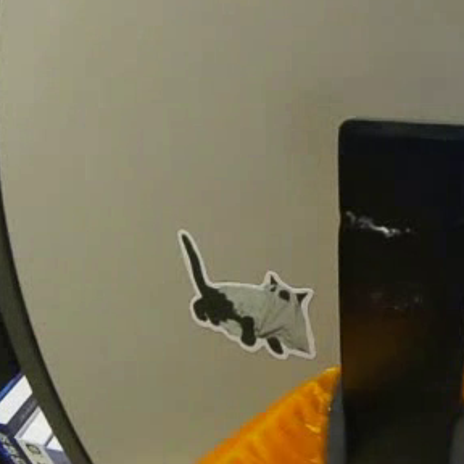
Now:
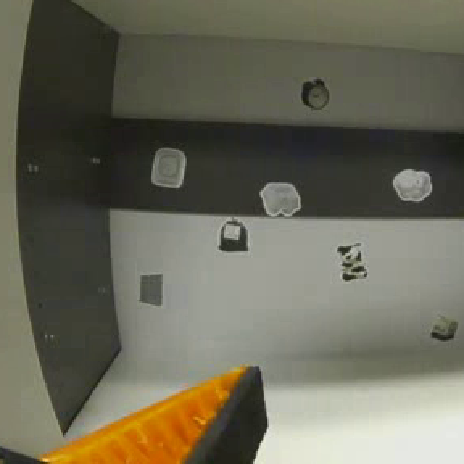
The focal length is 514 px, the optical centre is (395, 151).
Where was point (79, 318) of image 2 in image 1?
hidden
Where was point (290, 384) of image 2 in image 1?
hidden
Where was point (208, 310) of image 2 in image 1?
hidden
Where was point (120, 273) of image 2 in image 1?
hidden
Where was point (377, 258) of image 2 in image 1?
out of view
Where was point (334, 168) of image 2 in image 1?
hidden
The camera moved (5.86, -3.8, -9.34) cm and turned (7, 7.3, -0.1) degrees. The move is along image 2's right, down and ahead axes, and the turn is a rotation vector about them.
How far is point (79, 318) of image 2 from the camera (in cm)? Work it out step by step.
Same point in image 1: hidden, so can't triangulate
Depth ~ 41.6 cm
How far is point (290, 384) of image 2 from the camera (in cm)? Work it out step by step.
Same point in image 1: hidden, so can't triangulate
Depth ~ 54.5 cm
